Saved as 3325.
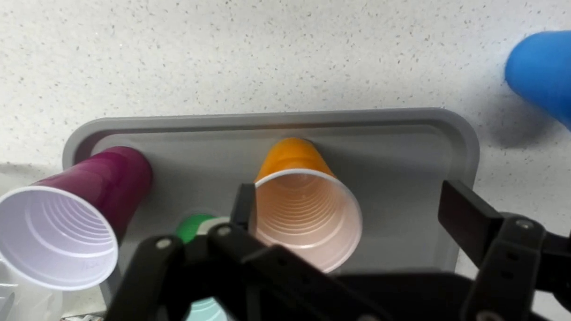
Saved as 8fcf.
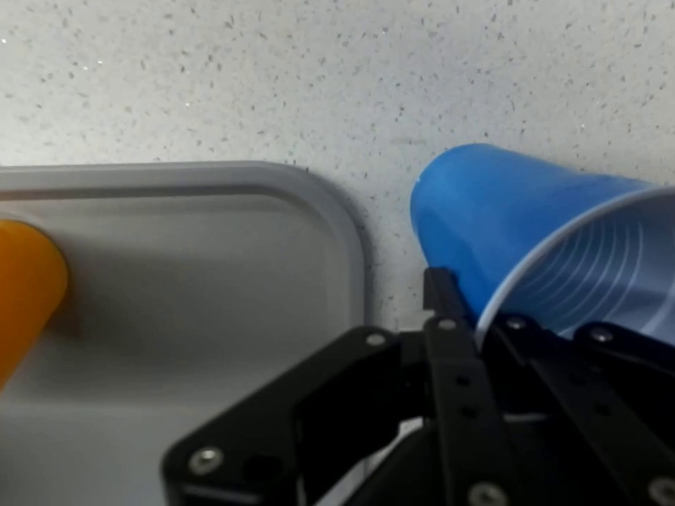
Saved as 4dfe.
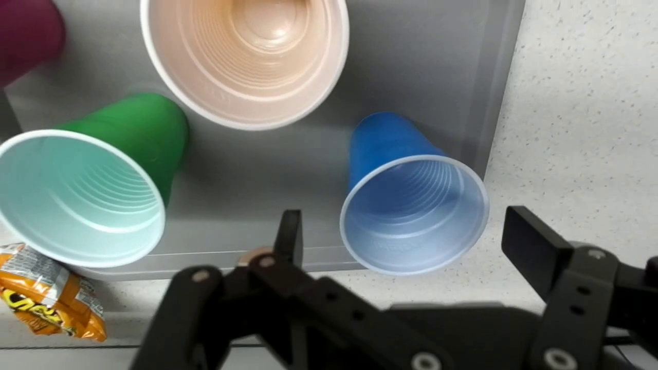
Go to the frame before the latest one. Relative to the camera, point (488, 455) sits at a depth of 3 in.
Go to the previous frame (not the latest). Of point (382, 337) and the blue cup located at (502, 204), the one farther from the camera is the blue cup located at (502, 204).
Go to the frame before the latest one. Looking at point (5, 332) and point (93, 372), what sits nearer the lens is point (5, 332).
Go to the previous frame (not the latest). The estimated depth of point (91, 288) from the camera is 11 in.
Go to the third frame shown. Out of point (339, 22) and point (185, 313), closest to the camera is point (185, 313).
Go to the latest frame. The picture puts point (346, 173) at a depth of 14 in.
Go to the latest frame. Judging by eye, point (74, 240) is 9 in from the camera.
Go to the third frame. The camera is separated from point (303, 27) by 11 in.
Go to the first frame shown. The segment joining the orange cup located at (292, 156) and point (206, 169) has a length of 5 in.
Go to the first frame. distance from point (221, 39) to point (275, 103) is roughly 3 in
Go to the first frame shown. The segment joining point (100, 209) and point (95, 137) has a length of 5 in.
